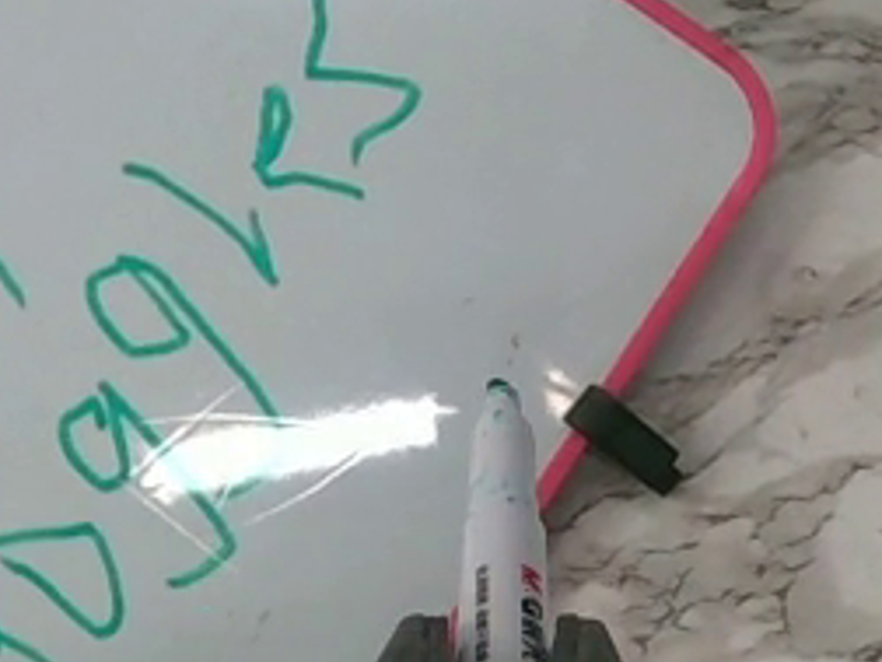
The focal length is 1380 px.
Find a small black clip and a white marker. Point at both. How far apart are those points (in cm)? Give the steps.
Small black clip: pixel (600, 415), depth ≈ 36.7 cm
White marker: pixel (505, 544), depth ≈ 15.5 cm
Offset across the image ≈ 2.8 cm
Depth offset = 36.7 - 15.5 = 21.2 cm
Distance = √(offset across the image² + depth offset²) = √(2.8² + 21.2²) = 21.4 cm
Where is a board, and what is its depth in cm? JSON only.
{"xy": [22, 229], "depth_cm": 36.4}
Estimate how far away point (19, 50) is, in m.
0.36
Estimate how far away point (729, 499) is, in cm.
38.6
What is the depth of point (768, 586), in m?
0.38
